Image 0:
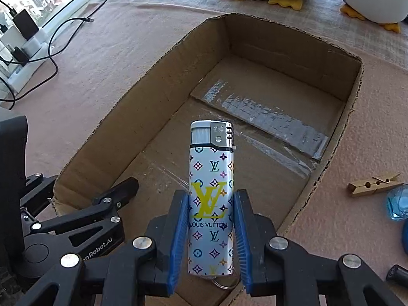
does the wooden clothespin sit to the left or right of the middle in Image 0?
right
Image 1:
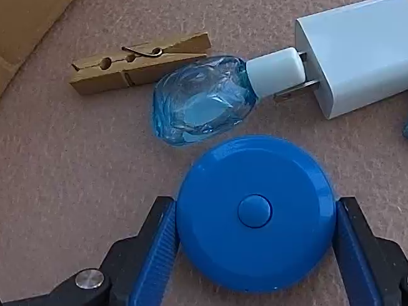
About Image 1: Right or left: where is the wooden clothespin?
left
